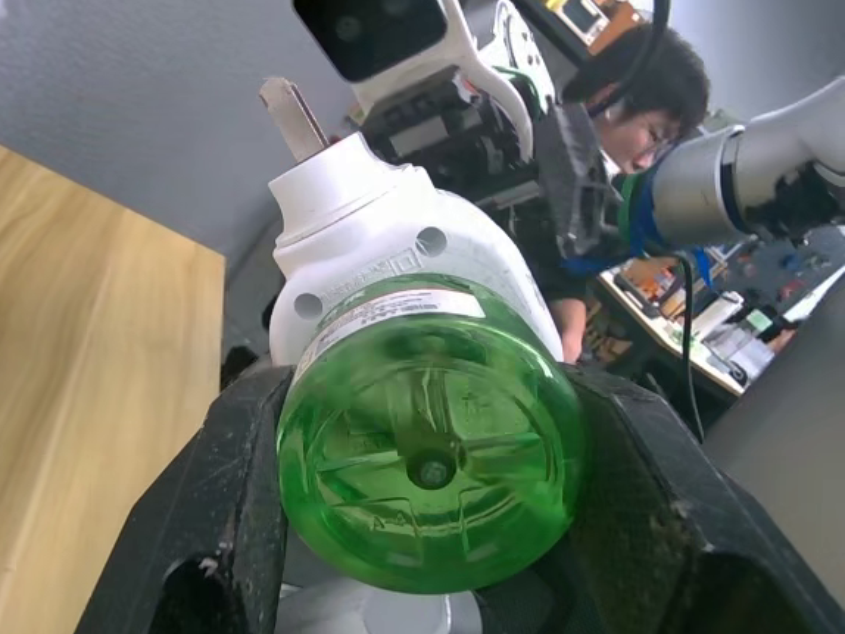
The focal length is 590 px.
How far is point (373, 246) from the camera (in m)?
0.118
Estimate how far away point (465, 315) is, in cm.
8.1
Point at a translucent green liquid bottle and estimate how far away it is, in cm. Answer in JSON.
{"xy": [430, 425], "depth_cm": 8.2}
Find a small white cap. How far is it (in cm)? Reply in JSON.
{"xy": [339, 180], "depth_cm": 12.0}
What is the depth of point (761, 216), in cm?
28.8
